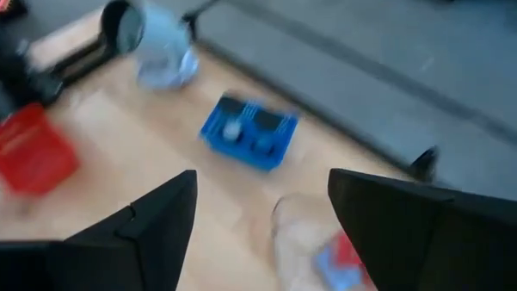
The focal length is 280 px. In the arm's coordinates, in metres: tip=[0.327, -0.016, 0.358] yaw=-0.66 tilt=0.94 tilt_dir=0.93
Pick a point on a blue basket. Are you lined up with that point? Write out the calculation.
Blue basket: at (257, 148)
Spot straight below the gripper: (252, 283)
Offset right in the picture ≈ 0.014 m
Offset up in the picture ≈ 0.227 m
Picture right, in the arm's axes = (cos(yaw), sin(yaw)) = (cos(-0.66), sin(-0.66)) = (0.790, -0.613)
Picture up, in the arm's axes = (-sin(yaw), cos(yaw)) = (0.613, 0.790)
Move = offset right × picture right + offset up × picture up = 0.014 × (0.790, -0.613) + 0.227 × (0.613, 0.790) = (0.150, 0.171) m
New position = tip + move = (0.327, -0.016) + (0.150, 0.171) = (0.477, 0.155) m
Distance to move = √(0.150² + 0.171²) = 0.227 m
Lined up (within 0.02 m)? 0.227 ≥ 0.02, so no
